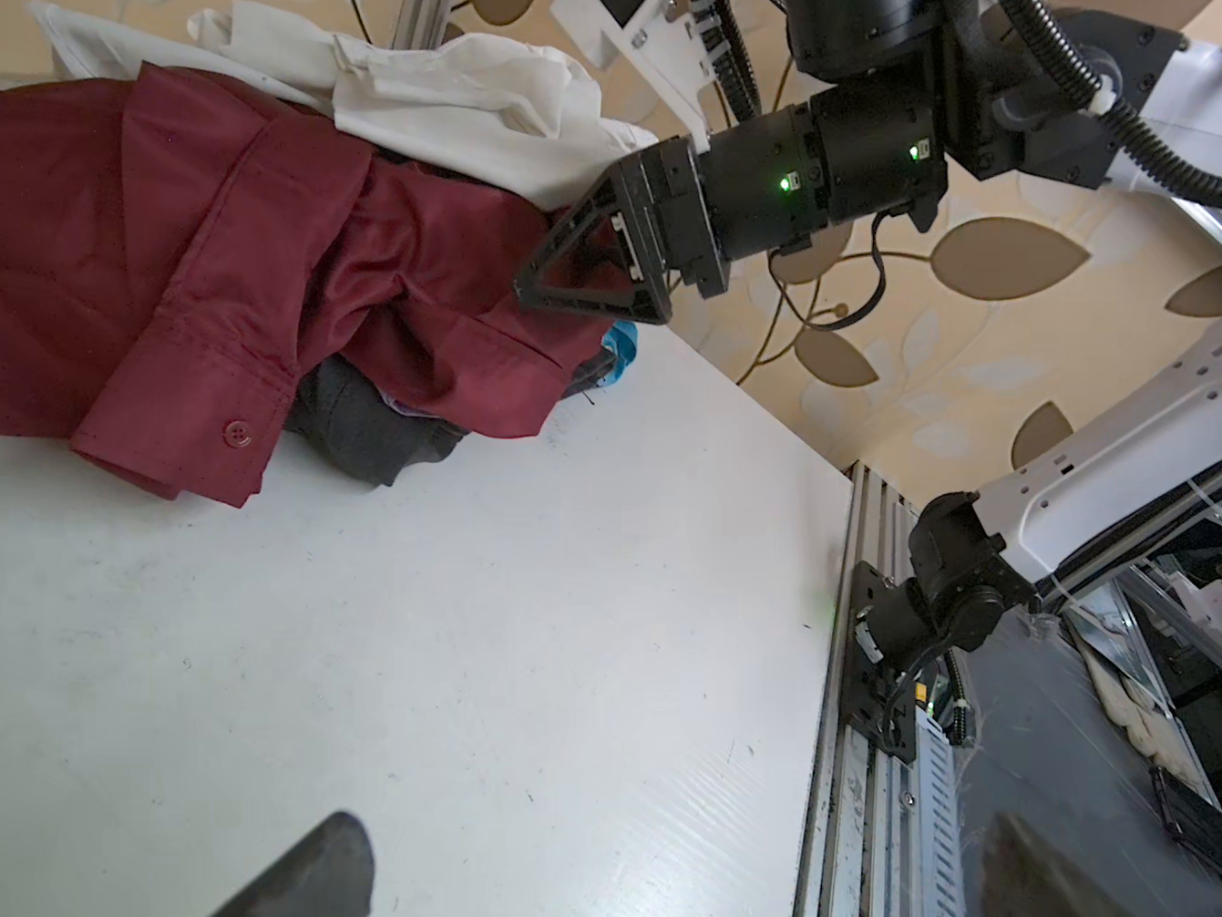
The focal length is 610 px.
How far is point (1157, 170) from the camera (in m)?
0.28
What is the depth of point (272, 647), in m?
0.29
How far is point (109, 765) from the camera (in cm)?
23.0
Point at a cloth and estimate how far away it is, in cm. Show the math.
Location: (136, 246)
Edges: (177, 492), (278, 101)
Span in the image = sqrt((278 - 177)^2 + (492 - 101)^2) = 404 px
True span: about 19.2 cm
Depth = focal length * true span / span in the image = 610 * 19.2 / 404 = 29.0 cm
